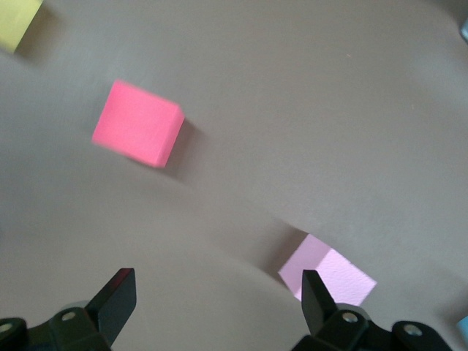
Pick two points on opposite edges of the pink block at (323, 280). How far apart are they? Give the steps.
Actual span ≈ 8.4 cm
Edge pixels: (291, 255), (356, 306)
Span in pixels = √((356 − 291)² + (306 − 255)²) = 83 px
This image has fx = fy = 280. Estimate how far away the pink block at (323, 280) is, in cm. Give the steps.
Distance from the camera = focal length × actual span ÷ span in pixels = 280 × 8.4 ÷ 83 = 28.3 cm
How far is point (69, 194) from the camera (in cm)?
31.2
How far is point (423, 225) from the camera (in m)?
0.348
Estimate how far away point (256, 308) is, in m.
0.335
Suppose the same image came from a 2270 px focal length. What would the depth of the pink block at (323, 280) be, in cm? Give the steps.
Distance from the camera = focal length × actual span ÷ span in pixels = 2270 × 8.4 ÷ 83 = 229.7 cm
